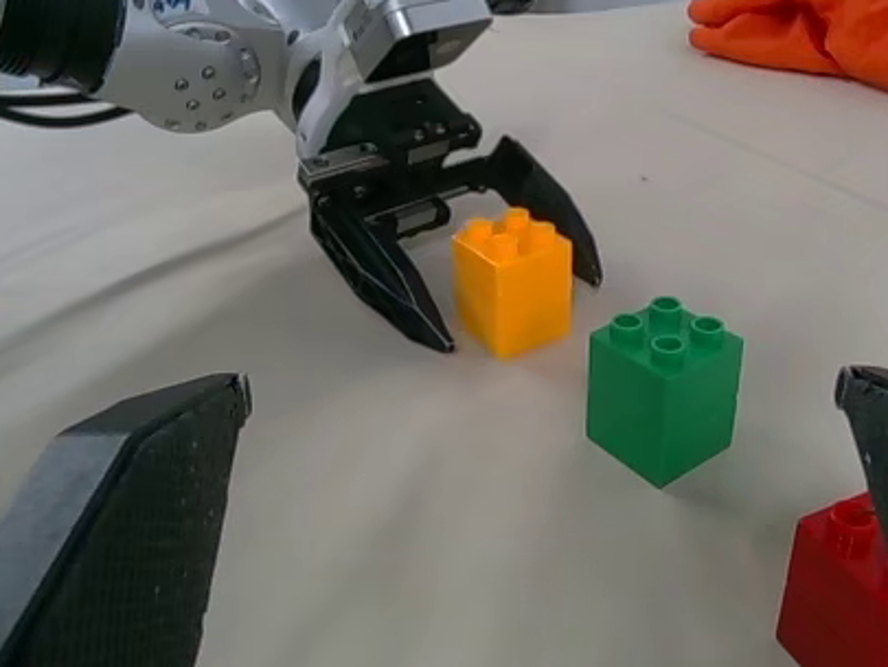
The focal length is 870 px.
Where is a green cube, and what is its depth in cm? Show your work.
Location: (663, 365)
Edge pixels: (658, 485), (669, 299)
Size in pixels = sqrt((669 - 658)^2 + (485 - 299)^2) = 186 px
Actual size ≈ 5.3 cm
Depth = focal length * actual size / size in pixels = 870 * 5.3 / 186 = 24.8 cm
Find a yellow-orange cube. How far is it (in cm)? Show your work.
Location: (511, 259)
Edge pixels: (509, 211), (518, 354)
Size in pixels = sqrt((518 - 509)^2 + (354 - 211)^2) = 143 px
Actual size ≈ 5.0 cm
Depth = focal length * actual size / size in pixels = 870 * 5.0 / 143 = 30.4 cm
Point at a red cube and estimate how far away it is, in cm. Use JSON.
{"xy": [843, 626], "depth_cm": 17.7}
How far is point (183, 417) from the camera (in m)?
0.082
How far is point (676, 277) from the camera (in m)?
0.353
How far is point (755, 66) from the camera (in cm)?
63.4
